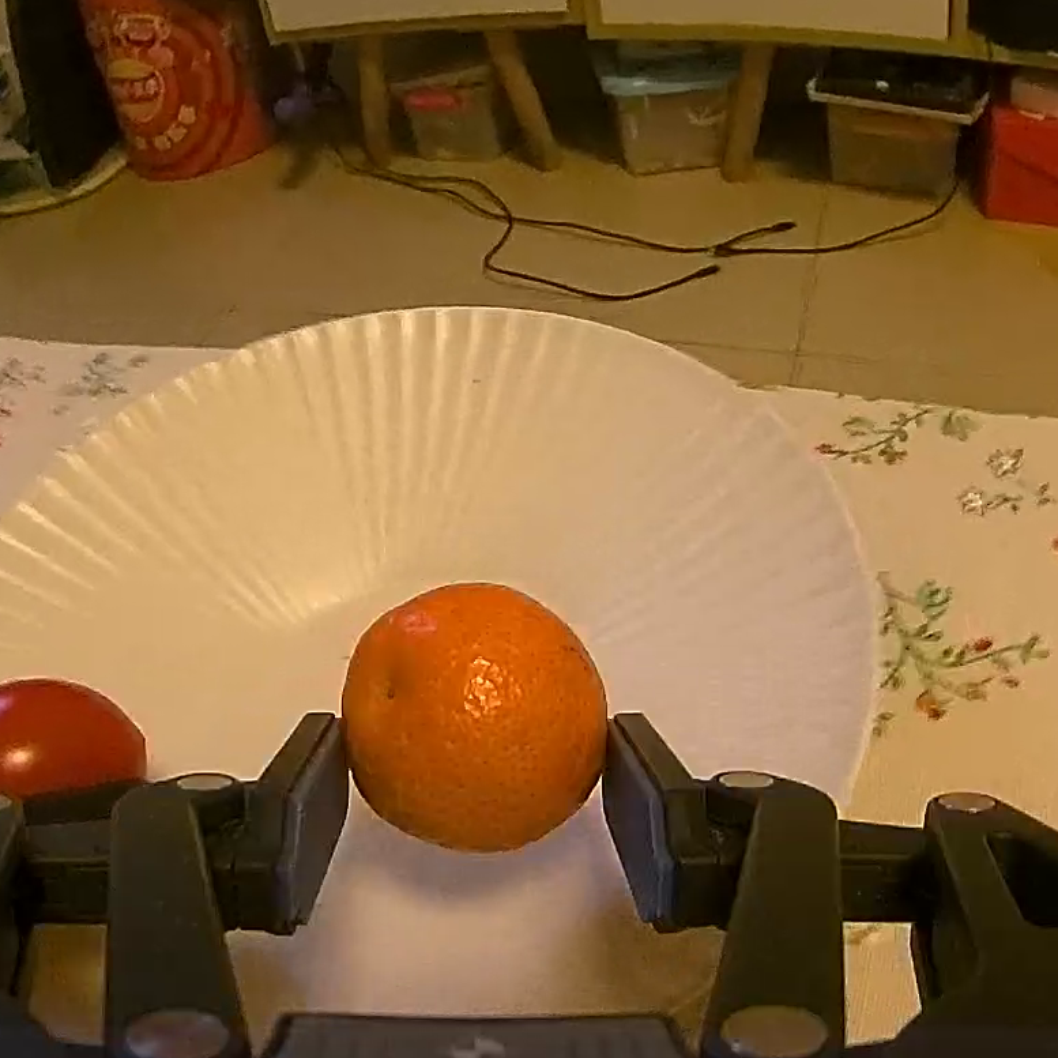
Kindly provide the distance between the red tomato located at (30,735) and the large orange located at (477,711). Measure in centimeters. 8.2cm.
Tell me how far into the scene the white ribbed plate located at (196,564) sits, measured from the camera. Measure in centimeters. 25.3cm.
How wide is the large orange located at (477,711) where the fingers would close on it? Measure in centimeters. 3.6cm.
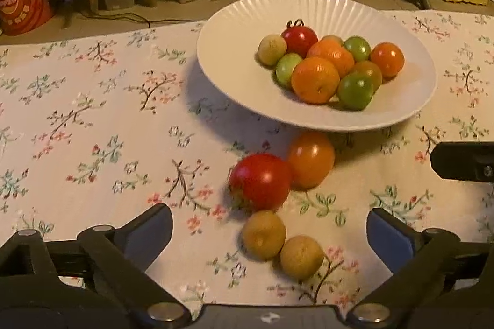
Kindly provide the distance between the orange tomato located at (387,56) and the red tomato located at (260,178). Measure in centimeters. 15.6cm.
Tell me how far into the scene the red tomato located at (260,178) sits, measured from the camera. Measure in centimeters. 20.6cm.
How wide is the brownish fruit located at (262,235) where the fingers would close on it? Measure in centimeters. 2.7cm.
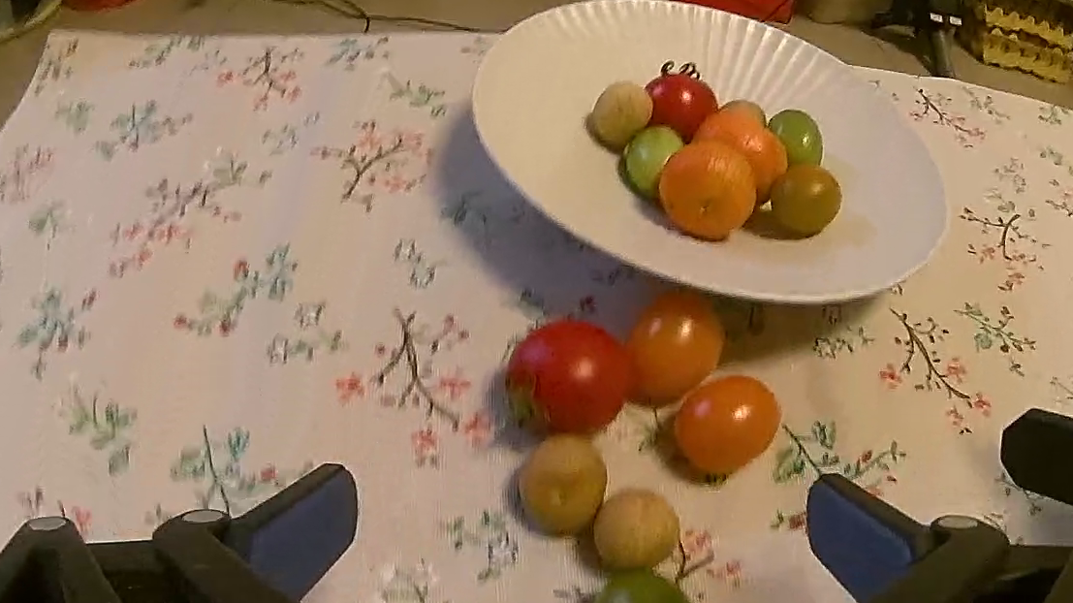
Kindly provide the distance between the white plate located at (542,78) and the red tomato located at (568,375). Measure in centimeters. 15.5cm.
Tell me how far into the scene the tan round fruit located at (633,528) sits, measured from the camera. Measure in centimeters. 19.3cm.
